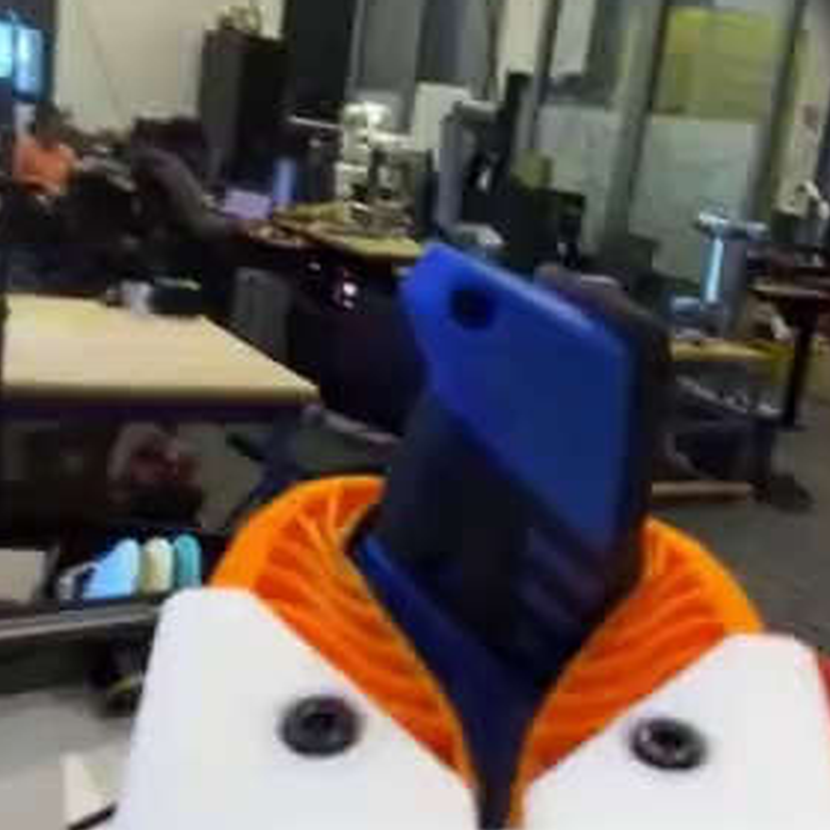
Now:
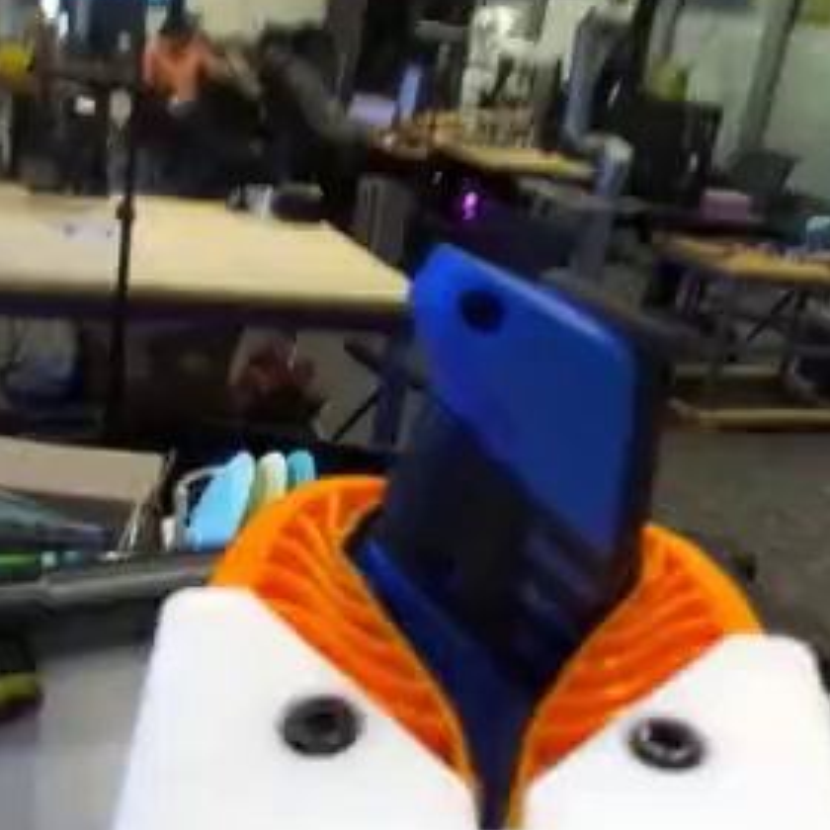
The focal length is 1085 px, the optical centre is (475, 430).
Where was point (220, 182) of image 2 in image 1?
[94, 278]
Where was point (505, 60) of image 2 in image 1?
[376, 153]
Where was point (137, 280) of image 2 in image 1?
[13, 378]
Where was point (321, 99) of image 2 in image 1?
[195, 193]
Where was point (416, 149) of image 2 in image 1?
[292, 241]
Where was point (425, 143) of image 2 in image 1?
[301, 235]
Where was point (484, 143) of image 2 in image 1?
[359, 234]
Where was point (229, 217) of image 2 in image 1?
[105, 313]
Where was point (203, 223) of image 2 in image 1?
[78, 320]
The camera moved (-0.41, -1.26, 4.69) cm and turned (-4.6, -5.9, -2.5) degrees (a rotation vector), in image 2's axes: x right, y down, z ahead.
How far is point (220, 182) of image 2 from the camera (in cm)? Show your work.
Same point in image 1: (94, 278)
Lens distortion: small
With the camera's turn undone = (94, 278) rotated by (4.6, 5.9, 2.5) degrees = (220, 180)
Shift in y = 180 - 182 = -2 px, too small to triangulate
Depth ≈ 355.4 cm
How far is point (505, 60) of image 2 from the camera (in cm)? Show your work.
Same point in image 1: (376, 153)
Lens distortion: small
With the camera's turn undone = (376, 153) rotated by (4.6, 5.9, 2.5) degrees = (501, 57)
Shift in x = 501 - 505 = -4 px, too small to triangulate
Depth ≈ 427.5 cm
